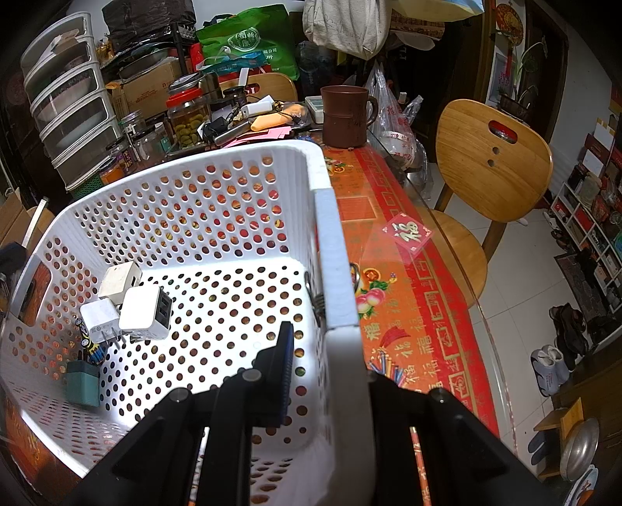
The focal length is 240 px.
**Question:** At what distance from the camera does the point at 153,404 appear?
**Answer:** Depth: 15.1 centimetres.

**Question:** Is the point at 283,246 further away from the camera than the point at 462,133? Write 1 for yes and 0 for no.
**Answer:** 0

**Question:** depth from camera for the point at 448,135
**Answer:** The point at 448,135 sits about 59.5 centimetres away.

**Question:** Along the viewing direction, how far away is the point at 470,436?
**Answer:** It's about 4.5 centimetres away.

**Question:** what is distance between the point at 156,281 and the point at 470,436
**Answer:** I get 29.3 centimetres.

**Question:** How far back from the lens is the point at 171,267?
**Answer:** Depth: 24.0 centimetres.

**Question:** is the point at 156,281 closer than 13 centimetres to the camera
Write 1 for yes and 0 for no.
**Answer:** 0

